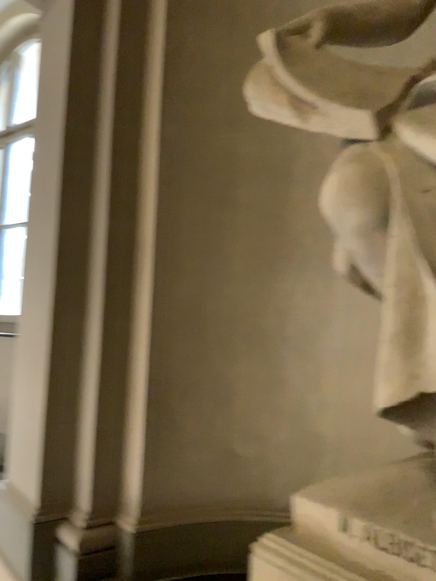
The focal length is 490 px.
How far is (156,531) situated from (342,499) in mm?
1143

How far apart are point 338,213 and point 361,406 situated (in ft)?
4.58

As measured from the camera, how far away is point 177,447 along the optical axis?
2.40 m

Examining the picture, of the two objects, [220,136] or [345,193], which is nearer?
[345,193]

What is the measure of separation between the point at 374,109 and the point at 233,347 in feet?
4.85

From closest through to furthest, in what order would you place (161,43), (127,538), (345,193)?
(345,193), (127,538), (161,43)

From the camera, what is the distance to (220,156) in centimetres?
258

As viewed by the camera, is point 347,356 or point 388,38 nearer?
point 388,38

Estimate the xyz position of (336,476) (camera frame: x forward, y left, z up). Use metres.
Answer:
(1.78, -0.43, -0.69)

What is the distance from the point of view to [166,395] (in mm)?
2398

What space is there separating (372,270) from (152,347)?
136cm

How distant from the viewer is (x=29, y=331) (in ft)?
8.15

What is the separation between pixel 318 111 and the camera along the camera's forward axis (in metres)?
1.36

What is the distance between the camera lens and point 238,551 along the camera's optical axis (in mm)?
2404

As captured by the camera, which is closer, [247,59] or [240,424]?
[240,424]

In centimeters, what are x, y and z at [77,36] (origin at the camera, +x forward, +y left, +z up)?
(258, 75, 134)

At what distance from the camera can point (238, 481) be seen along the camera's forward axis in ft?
8.09

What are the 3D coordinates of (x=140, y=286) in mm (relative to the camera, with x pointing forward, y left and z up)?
(2422, 390, 14)

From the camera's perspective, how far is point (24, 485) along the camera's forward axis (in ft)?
7.93

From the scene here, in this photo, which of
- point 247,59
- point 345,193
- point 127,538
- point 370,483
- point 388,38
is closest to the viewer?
point 345,193

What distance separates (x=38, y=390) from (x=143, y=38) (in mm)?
1870

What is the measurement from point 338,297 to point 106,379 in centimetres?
124

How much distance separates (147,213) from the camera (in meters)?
2.41
